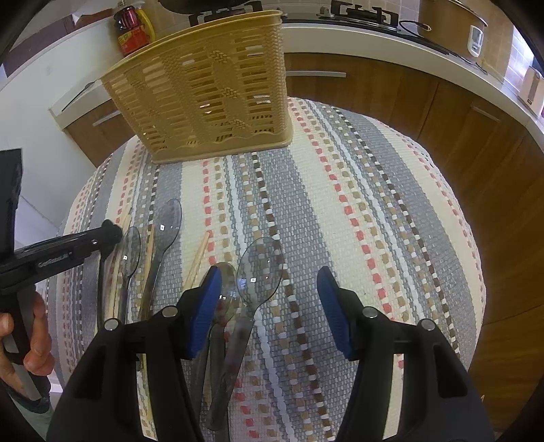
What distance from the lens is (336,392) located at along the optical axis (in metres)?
0.11

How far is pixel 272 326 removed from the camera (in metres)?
0.14

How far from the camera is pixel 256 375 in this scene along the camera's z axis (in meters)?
0.12

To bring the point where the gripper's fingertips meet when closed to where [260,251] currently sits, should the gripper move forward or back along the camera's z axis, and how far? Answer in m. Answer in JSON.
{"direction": "forward", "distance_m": 0.039}

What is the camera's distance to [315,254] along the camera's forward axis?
16.2 cm

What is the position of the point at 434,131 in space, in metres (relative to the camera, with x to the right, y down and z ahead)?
(0.420, -0.232, 0.379)

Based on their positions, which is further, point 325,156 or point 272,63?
point 325,156

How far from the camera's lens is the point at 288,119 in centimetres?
20.6

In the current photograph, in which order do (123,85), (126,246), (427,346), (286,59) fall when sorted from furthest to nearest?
(286,59) → (126,246) → (123,85) → (427,346)

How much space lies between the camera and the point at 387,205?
0.566 feet

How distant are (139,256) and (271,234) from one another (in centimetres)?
13.6

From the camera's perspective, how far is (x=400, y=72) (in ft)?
0.89

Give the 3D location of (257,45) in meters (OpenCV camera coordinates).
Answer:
(-0.010, -0.136, 0.119)

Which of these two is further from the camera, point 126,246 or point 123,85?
point 126,246

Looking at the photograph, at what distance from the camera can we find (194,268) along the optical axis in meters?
0.17

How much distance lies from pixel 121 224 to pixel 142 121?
121mm

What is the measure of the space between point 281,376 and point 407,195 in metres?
0.20

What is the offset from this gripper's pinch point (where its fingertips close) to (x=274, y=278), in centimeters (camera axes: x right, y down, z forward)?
(0.2, 0.8, 2.7)

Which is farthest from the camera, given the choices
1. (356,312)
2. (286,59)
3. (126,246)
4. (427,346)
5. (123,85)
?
(286,59)

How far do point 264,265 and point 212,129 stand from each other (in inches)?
5.72

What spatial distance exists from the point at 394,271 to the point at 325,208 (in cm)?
8.1

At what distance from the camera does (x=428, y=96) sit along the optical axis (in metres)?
0.30

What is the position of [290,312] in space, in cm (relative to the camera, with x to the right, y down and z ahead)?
(1.5, 6.7, 14.3)

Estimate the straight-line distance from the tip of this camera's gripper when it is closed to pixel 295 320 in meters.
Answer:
0.04

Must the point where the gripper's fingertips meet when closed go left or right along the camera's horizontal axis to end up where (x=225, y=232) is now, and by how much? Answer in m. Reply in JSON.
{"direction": "left", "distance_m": 0.040}

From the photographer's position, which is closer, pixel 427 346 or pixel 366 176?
pixel 427 346

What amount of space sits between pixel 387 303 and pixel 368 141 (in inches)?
6.96
